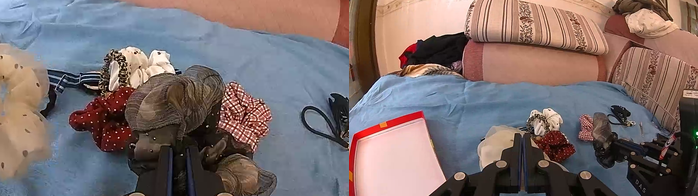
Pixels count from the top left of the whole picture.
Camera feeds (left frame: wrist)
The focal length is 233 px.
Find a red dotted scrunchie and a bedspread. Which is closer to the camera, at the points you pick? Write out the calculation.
Red dotted scrunchie: at (107, 115), depth ≈ 22.6 cm
Bedspread: at (293, 77), depth ≈ 38.6 cm
Comparison: 22.6 < 38.6
Closer: red dotted scrunchie
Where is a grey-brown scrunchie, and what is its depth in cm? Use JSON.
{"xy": [179, 100], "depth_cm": 13.5}
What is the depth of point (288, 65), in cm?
41.8
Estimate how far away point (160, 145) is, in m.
0.120
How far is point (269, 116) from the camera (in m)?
0.278
